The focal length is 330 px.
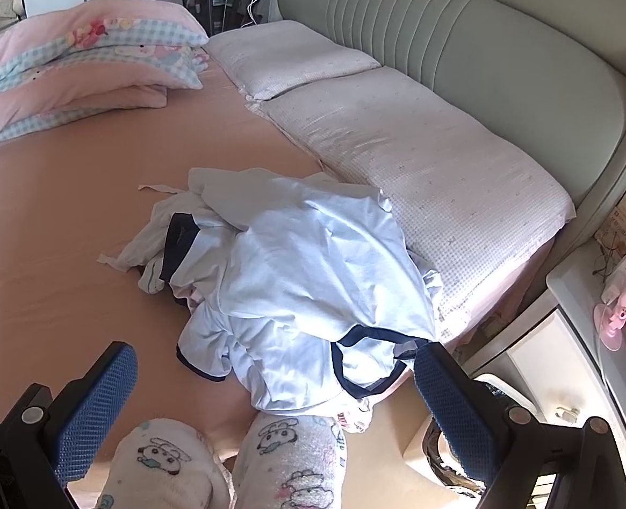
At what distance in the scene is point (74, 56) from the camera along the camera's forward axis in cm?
59.2

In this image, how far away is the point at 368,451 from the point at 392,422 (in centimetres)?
10.0

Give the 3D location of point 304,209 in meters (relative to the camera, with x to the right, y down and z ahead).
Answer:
(-0.009, -0.050, 0.367)

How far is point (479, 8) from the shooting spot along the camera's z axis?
1.751ft

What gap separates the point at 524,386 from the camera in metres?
0.53

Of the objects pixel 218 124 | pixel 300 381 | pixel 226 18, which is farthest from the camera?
pixel 226 18

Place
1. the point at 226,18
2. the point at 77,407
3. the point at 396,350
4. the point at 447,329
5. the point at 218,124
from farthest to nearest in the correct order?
the point at 226,18, the point at 218,124, the point at 447,329, the point at 396,350, the point at 77,407

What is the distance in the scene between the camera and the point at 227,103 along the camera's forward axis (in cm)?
78.3

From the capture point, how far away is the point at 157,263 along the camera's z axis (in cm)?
36.8

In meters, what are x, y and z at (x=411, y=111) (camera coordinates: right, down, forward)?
(0.220, -0.306, 0.655)

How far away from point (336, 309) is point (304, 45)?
3.221 feet

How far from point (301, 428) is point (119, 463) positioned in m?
0.19

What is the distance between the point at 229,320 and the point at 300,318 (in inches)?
2.85

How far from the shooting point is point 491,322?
2.388 ft

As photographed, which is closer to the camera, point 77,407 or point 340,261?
point 77,407

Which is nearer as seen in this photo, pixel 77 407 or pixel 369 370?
pixel 77 407

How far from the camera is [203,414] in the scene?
0.32 meters

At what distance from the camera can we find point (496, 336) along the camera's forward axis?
0.60 meters

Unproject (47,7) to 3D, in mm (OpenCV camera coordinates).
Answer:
(-1481, -1436, 1025)

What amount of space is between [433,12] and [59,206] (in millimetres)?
960

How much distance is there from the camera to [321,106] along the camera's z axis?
69.3cm

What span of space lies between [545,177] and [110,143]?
0.93 meters

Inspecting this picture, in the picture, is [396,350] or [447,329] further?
[447,329]
